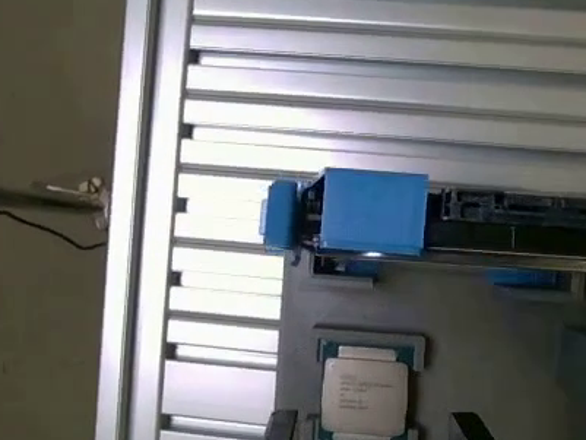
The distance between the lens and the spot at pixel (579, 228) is 0.5ft.
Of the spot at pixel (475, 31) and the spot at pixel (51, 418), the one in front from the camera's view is the spot at pixel (475, 31).
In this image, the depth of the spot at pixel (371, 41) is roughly 1.0ft.
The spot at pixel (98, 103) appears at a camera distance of 4.0ft.
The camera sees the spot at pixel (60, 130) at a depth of 4.1ft.
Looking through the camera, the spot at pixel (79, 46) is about 4.1ft away.
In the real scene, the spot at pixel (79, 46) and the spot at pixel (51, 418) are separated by 2.6ft, point to point.
